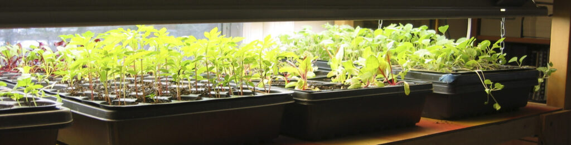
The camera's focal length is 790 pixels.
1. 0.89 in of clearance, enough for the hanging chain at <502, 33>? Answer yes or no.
yes
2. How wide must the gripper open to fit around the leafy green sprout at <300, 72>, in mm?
Approximately 59 mm.
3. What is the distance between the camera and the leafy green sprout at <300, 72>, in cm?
Looks like 130 cm.
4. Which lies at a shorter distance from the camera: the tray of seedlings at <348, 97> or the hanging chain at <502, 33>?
It's the tray of seedlings.
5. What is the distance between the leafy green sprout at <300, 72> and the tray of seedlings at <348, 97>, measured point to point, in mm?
My estimate is 95 mm.
